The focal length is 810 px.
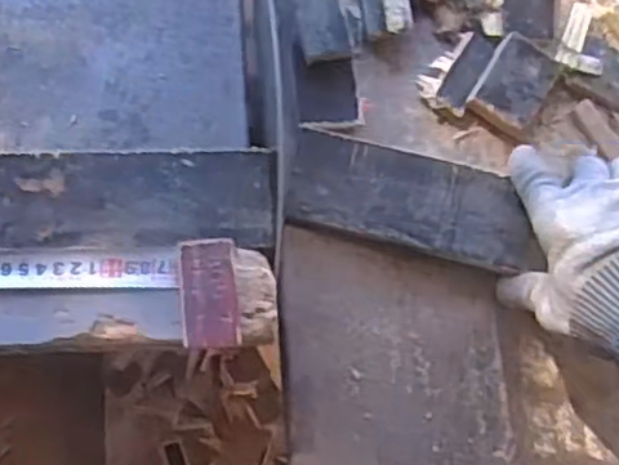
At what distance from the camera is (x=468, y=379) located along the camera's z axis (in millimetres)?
560

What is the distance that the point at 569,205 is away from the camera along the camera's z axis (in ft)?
1.612

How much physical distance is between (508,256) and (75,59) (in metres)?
0.321

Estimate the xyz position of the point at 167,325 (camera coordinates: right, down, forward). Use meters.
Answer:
(-0.083, 0.054, 0.470)

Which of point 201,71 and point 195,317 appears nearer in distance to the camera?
point 195,317

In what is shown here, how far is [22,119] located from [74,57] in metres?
0.057

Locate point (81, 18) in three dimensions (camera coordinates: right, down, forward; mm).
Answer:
(-161, -152, 556)

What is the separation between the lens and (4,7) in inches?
21.59

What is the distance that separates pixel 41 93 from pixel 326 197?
8.18 inches

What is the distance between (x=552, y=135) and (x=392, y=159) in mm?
129

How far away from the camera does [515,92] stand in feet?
1.928

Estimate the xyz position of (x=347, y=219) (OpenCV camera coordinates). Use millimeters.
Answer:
(24, -9, 550)

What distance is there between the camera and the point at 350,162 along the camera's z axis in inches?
21.95

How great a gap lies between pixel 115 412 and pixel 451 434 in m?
0.490

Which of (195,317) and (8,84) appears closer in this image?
(195,317)

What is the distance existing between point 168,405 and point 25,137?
462 millimetres

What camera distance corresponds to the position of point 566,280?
0.483m

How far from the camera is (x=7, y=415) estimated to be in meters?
0.533

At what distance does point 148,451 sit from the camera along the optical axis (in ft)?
2.979

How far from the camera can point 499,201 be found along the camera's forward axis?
0.556 m

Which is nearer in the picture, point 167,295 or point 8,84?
point 167,295
